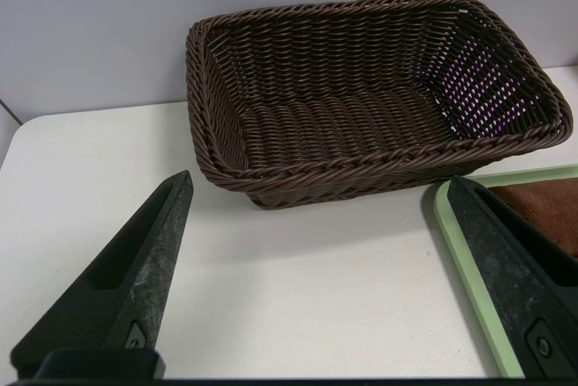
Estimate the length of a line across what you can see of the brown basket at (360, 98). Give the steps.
True size ≈ 29.7 cm
Opposite edges: (190, 119), (543, 71)
Apparent size = √((543 − 190)² + (119 − 71)²) = 356 px
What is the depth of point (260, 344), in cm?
26.7
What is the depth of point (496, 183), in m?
0.341
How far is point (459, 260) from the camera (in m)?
0.295
